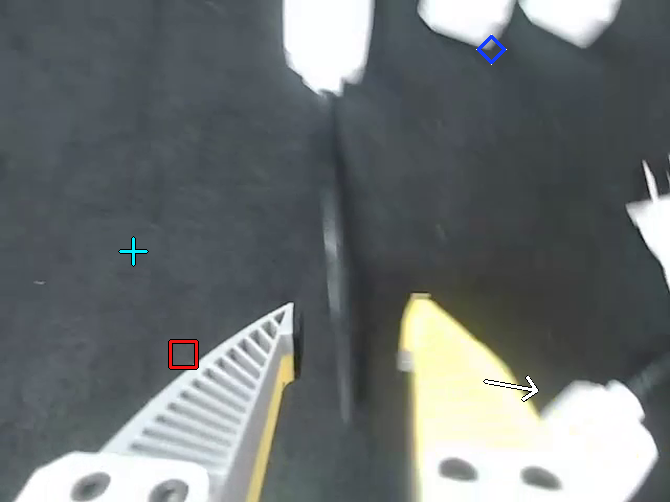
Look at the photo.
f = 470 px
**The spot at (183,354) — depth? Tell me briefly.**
The spot at (183,354) lies at roughly 18cm from the camera.

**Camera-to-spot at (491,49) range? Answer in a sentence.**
Judging by eye, the spot at (491,49) is 20cm from the camera.

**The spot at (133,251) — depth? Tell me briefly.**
From the lens, the spot at (133,251) is about 18cm away.

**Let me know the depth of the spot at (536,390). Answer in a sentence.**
The picture puts the spot at (536,390) at a depth of 18cm.

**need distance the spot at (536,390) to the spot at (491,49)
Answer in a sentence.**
distance from the spot at (536,390) to the spot at (491,49) is roughly 14cm

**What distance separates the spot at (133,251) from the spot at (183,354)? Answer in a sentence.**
Taking depth into account, the spot at (133,251) and the spot at (183,354) are 4cm apart.

